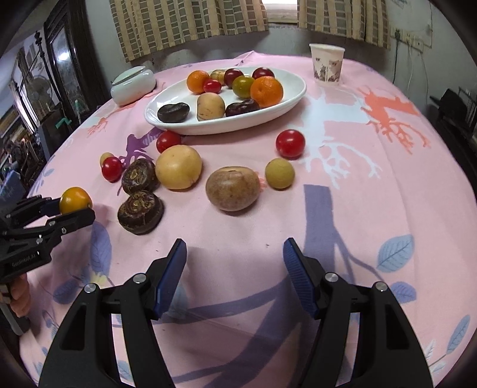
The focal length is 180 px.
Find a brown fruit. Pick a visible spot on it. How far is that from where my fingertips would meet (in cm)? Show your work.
Where the fingertips would meet: at (237, 245), depth ≈ 12.9 cm
Brown fruit: at (232, 189), depth ≈ 12.6 cm
Forward = object depth − fingertip depth = 12.6 − 12.9 = -0.3 cm
Right of the fingertips ≈ -0.4 cm
Down from the fingertips ≈ -4.0 cm
Straight-line distance = √(forward² + right² + down²) = √((-0.3)² + (-0.4)² + (-4.0)²) = 4.0 cm
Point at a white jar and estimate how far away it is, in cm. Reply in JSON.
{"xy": [133, 84], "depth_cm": 36.1}
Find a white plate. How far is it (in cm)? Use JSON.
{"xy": [294, 84], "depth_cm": 24.8}
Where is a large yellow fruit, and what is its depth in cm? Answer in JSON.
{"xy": [179, 164], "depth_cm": 15.5}
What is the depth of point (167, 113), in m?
0.22
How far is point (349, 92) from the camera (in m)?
0.25
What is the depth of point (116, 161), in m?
0.20
